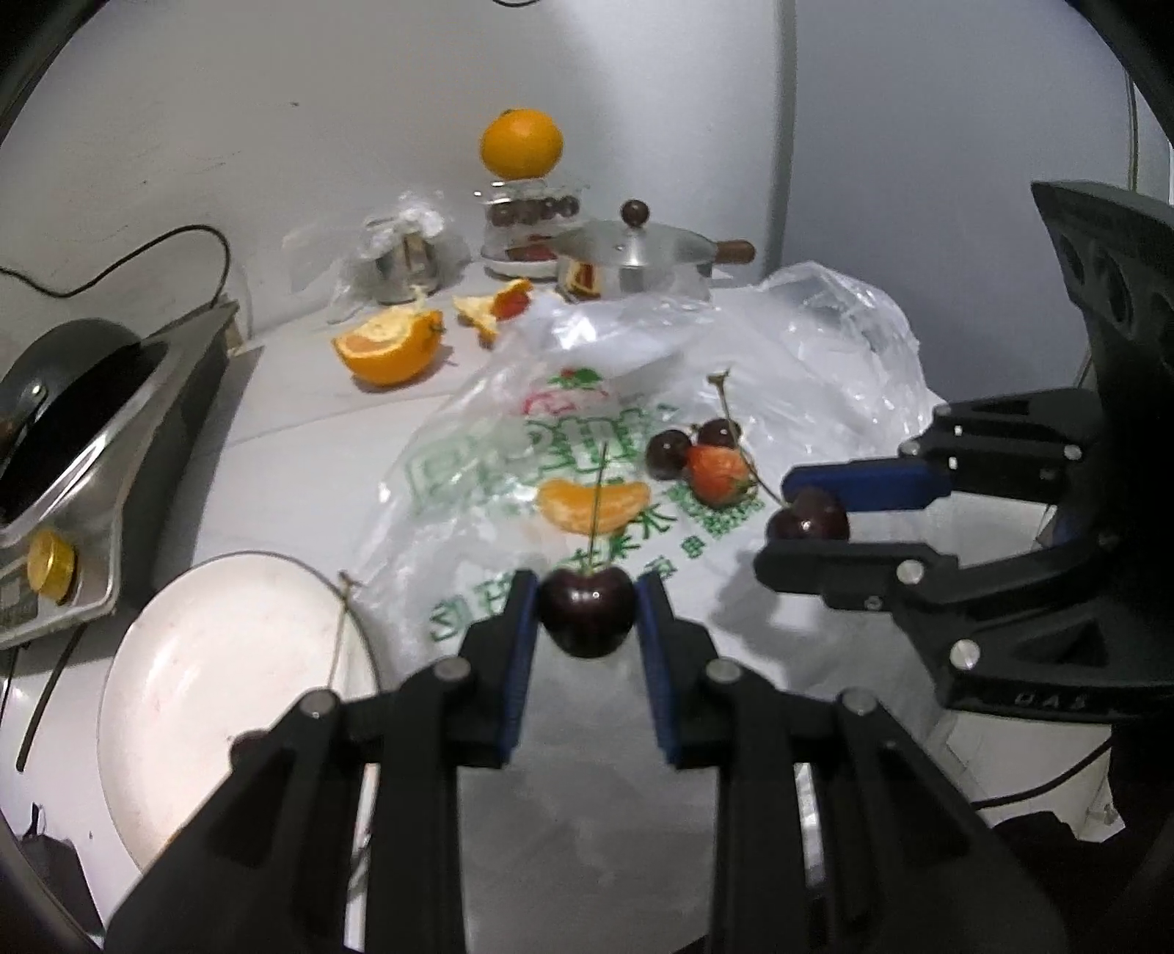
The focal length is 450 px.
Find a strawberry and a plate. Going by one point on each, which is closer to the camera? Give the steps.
Strawberry: at (719, 478), depth ≈ 22.1 cm
Plate: at (218, 657), depth ≈ 15.8 cm
Comparison: 15.8 < 22.1
Closer: plate
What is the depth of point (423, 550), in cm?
20.7
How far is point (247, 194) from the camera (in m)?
0.361
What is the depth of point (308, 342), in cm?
43.2
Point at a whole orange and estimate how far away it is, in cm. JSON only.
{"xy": [523, 140], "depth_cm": 38.2}
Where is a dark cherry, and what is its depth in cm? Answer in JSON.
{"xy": [585, 610], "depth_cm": 10.9}
